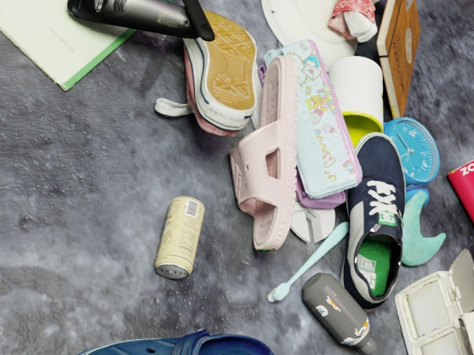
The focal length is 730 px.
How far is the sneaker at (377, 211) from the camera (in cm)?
92.2
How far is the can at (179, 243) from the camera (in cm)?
77.3
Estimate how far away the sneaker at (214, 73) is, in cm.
87.4
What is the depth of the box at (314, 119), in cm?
93.4
